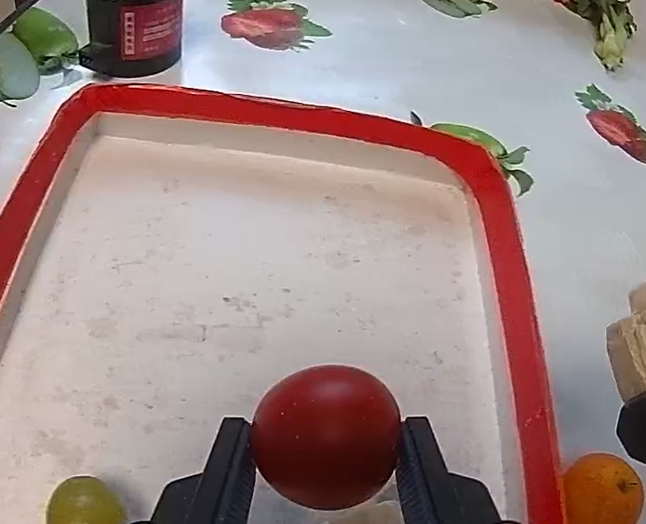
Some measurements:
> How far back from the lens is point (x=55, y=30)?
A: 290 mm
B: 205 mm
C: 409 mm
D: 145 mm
A: 290 mm
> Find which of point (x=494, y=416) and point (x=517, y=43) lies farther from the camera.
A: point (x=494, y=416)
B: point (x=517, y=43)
B: point (x=517, y=43)
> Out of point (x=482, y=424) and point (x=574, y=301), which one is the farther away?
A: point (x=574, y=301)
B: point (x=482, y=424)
A: point (x=574, y=301)
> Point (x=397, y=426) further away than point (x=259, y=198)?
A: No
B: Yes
A: No
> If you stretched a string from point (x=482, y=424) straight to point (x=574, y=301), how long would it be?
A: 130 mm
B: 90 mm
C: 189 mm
B: 90 mm
